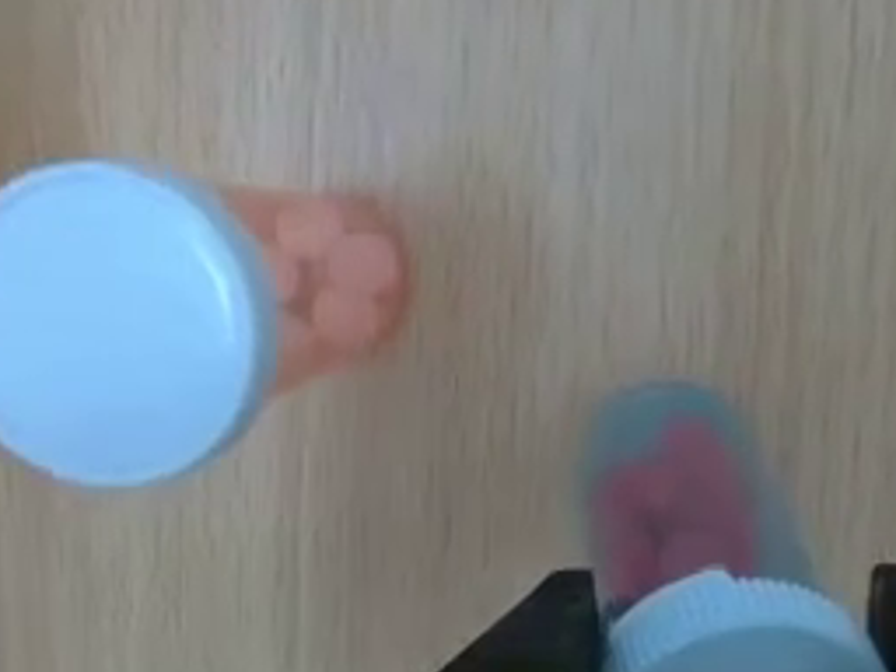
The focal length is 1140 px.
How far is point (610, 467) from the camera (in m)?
0.159
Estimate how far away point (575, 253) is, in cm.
15.9
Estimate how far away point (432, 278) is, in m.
0.163
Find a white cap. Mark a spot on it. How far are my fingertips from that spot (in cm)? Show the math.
Where the fingertips would meet: at (728, 625), depth: about 11.0 cm
White cap: at (110, 295), depth: about 8.9 cm
Forward = object depth - fingertip depth = 8.9 - 11.0 = -2.1 cm
Right of the fingertips: about -5.0 cm
Down from the fingertips: about -2.9 cm
Distance = sqrt(forward^2 + right^2 + down^2) = sqrt((-2.1)^2 + (-5.0)^2 + (-2.9)^2) = 6.1 cm
